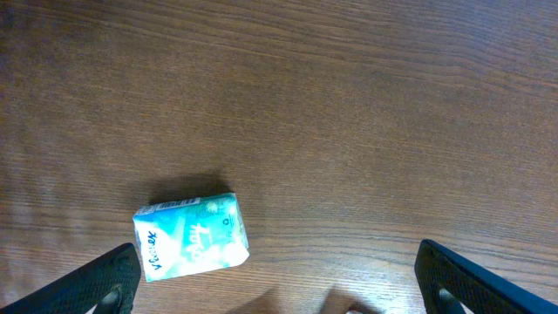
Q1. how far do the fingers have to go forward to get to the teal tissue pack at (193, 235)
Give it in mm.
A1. 85 mm

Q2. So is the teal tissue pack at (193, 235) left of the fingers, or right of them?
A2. left

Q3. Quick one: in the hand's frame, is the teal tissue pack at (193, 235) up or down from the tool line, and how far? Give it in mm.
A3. 67 mm down

